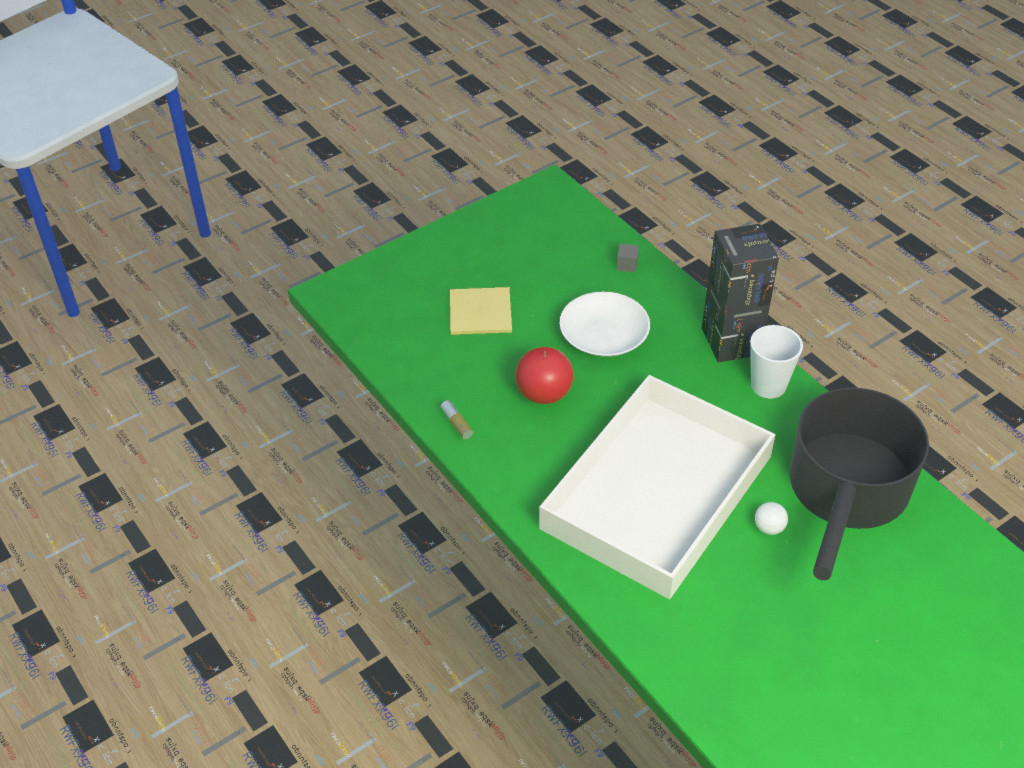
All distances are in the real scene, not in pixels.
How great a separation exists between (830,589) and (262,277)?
1.845 meters

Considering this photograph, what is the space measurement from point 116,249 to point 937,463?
6.459 feet

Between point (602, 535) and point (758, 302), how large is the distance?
16.35 inches

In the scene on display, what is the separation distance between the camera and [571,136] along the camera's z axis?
3521mm

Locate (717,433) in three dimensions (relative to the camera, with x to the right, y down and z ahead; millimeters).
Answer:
(290, 70, 1875)

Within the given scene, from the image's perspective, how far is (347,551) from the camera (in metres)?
2.625

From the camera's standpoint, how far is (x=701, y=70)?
12.200 feet

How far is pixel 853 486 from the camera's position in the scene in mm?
1695

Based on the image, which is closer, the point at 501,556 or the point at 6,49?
the point at 501,556

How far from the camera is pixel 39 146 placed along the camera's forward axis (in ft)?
9.065

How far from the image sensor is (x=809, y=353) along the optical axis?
9.769ft

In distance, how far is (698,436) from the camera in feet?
6.141

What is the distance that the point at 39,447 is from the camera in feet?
9.227

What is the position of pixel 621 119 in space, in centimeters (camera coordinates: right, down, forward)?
(29.4, -71.0, 356.9)

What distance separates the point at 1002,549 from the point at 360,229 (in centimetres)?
193.5

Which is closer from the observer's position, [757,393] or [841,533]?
[841,533]
